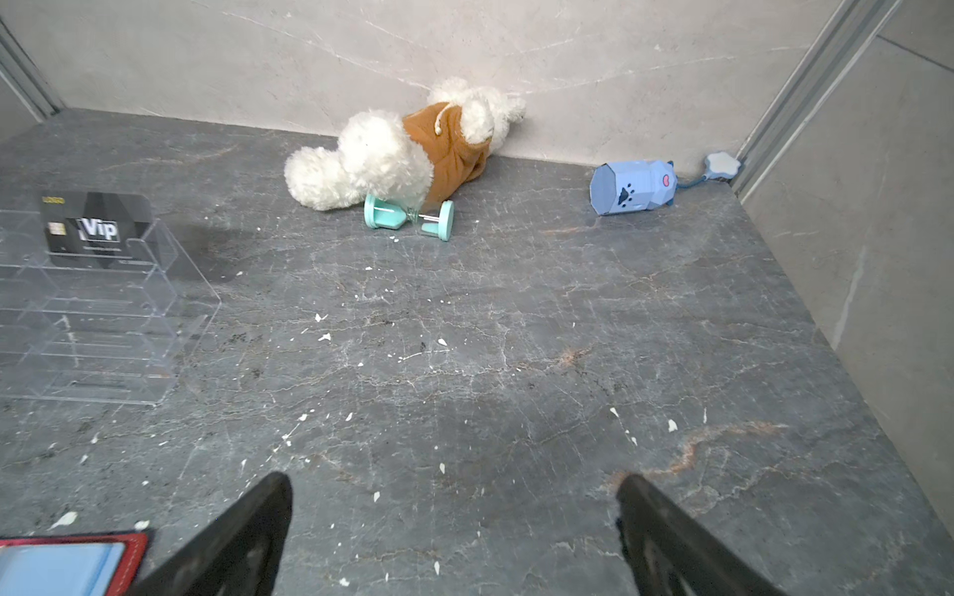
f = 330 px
(1) Estimate how far the blue box located at 632,187 sits to the left or right of the gripper tips. Round it. Spell it out.
Solution: right twenty-two centimetres
(2) how far ahead of the gripper tips is the blue box located at 632,187 along its axis
Round it. Spell it out.
Solution: thirty-six centimetres
